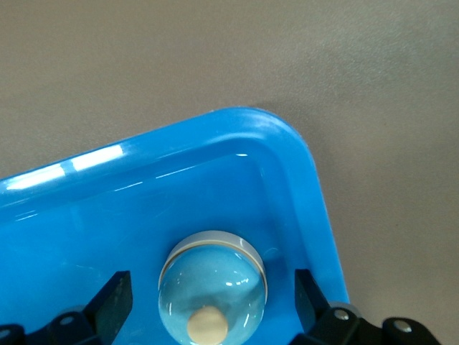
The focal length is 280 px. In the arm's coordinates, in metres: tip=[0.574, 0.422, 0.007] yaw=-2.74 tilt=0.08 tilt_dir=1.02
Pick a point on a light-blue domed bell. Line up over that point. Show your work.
Light-blue domed bell: pixel (212, 277)
Going straight down, the gripper lands at: (212, 274)
Error right in the picture ≈ 0.003 m
Error up in the picture ≈ 0.012 m
Picture right, in the arm's axes = (cos(yaw), sin(yaw)) = (cos(-2.74), sin(-2.74)) = (-0.920, -0.391)
Picture up, in the arm's axes = (-sin(yaw), cos(yaw)) = (0.391, -0.920)
Move = error right × picture right + error up × picture up = 0.003 × (-0.920, -0.391) + 0.012 × (0.391, -0.920) = (0.002, -0.012) m
New position = tip + move = (0.574, 0.422) + (0.002, -0.012) = (0.576, 0.410) m
Distance to move = √(0.002² + (-0.012)²) = 0.012 m
Lined up before the move (within 0.02 m)? 0.012 < 0.02, so yes
